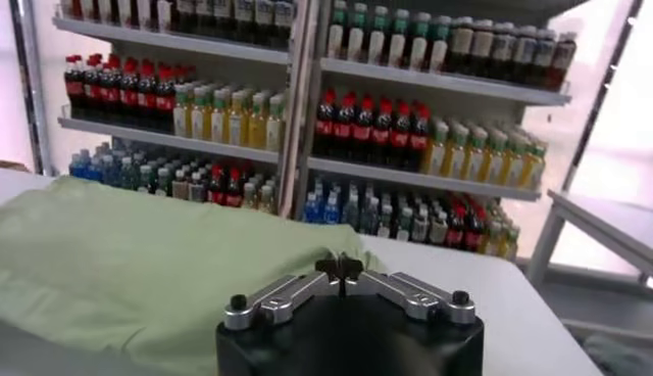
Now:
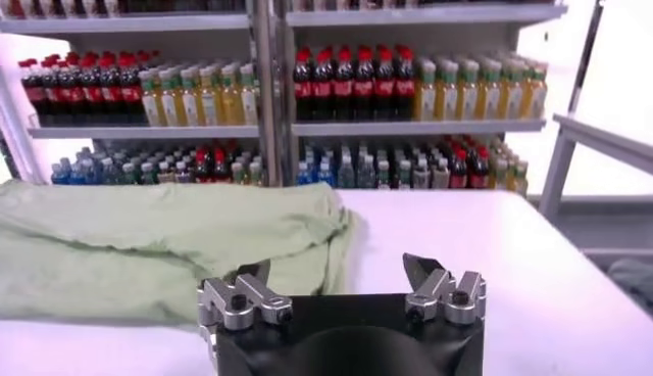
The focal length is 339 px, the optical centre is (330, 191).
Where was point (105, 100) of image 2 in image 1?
[138, 105]
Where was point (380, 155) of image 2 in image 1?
[384, 199]
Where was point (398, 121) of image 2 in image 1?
[406, 170]
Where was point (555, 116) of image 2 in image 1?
[549, 192]
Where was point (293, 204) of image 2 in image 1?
[318, 241]
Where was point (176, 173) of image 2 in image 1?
[190, 182]
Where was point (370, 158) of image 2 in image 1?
[376, 201]
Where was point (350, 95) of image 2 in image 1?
[367, 140]
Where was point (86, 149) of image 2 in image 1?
[106, 145]
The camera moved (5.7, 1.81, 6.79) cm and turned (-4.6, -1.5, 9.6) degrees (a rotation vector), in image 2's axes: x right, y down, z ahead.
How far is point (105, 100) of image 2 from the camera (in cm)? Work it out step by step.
Match in image 1: (138, 105)
Lens distortion: small
With the camera's turn undone = (138, 105) rotated by (4.6, 1.5, -9.6) degrees = (132, 110)
Disparity in x = 132 - 105 = 27 px
Pixels from centre = 132 - 330 = -198 px
Depth = (focal length * move right - pixels from centre * move ahead) / disparity = (339 * 5.7 - (-198) * 6.79) / 27 = (1932.3 - (-1344.42)) / 27 = 3276.72 / 27 = 121.4 cm
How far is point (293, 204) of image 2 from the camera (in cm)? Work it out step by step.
Match in image 1: (318, 241)
Lens distortion: small
With the camera's turn undone = (318, 241) rotated by (4.6, 1.5, -9.6) degrees = (333, 214)
Disparity in x = 333 - 293 = 40 px
Pixels from centre = 333 - 330 = 3 px
Depth = (focal length * move right - pixels from centre * move ahead) / disparity = (339 * 5.7 - 3 * 6.79) / 40 = (1932.3 - 20.37) / 40 = 1911.93 / 40 = 47.8 cm
